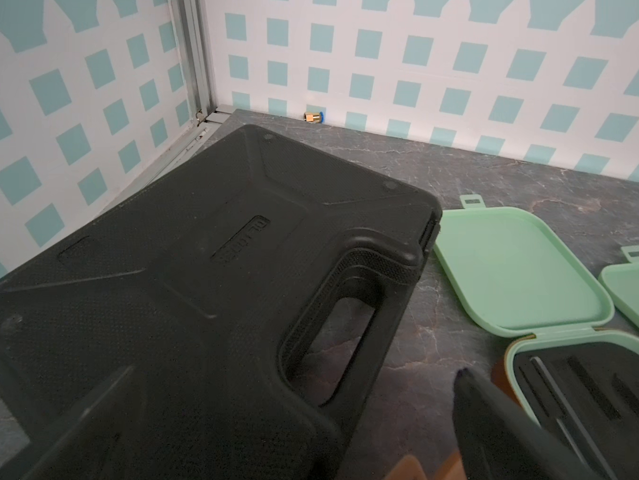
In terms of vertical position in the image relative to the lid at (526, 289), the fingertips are further down.
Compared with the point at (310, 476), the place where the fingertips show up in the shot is higher.
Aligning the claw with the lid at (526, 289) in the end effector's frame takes 167 mm to the right and 64 mm down.
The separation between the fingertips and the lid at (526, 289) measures 213 mm.
